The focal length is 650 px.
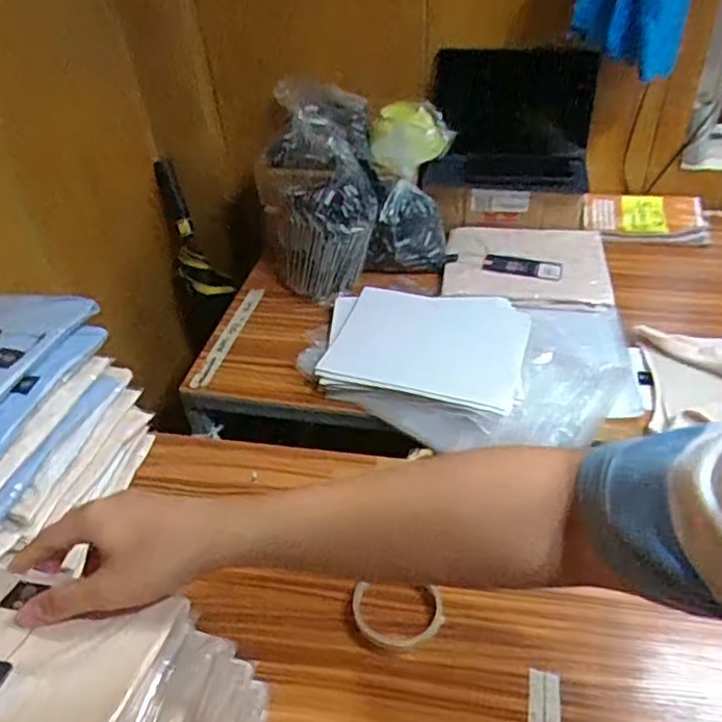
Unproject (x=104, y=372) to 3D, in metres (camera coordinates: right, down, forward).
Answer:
(-0.279, 0.013, 0.711)

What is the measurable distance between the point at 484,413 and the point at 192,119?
764 millimetres

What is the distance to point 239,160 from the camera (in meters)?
1.181

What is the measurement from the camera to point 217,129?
114.1 cm

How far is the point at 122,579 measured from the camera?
16.74 inches

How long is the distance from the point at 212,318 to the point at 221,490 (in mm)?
609

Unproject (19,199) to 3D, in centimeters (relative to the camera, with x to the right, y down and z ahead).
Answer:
(-52.2, -24.7, 100.0)

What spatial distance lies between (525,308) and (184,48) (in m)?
0.699

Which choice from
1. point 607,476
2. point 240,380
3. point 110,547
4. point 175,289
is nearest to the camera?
point 607,476

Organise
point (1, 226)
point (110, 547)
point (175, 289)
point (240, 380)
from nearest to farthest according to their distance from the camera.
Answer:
1. point (110, 547)
2. point (240, 380)
3. point (1, 226)
4. point (175, 289)

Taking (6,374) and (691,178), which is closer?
(6,374)

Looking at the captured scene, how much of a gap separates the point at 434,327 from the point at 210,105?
54.5 centimetres

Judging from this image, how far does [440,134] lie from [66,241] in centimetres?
63.9

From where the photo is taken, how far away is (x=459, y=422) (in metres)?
0.787

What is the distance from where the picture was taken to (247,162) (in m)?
1.170

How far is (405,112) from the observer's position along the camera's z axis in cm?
109.2

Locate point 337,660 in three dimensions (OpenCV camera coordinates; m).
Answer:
(-0.022, 0.275, 0.603)

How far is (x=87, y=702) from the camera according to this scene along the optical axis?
38.9 cm

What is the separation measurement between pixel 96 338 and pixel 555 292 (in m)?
0.657

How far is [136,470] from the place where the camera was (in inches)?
30.38

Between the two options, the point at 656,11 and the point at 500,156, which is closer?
the point at 656,11

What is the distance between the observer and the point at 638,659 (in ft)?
1.939
